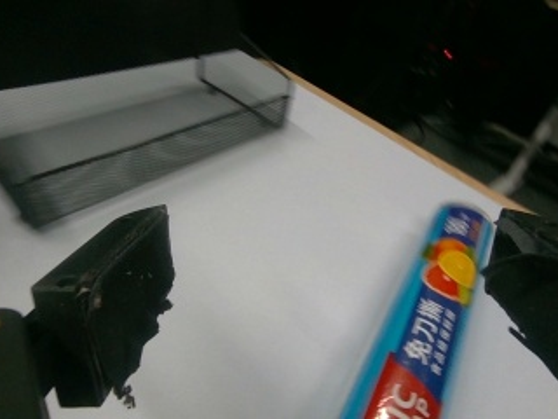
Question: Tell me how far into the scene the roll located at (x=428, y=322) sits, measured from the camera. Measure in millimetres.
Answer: Measured from the camera, the roll located at (x=428, y=322) is 244 millimetres away.

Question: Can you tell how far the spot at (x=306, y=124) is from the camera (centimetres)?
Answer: The camera sees the spot at (x=306, y=124) at a depth of 52.7 centimetres.

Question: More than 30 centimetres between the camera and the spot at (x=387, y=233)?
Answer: Yes.

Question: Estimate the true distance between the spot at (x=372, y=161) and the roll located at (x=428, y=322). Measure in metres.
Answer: The real-world distance between the spot at (x=372, y=161) and the roll located at (x=428, y=322) is approximately 0.276 metres.

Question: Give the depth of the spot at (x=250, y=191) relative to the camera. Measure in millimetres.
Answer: The depth of the spot at (x=250, y=191) is 405 millimetres.

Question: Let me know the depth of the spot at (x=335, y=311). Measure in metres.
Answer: The depth of the spot at (x=335, y=311) is 0.309 metres.

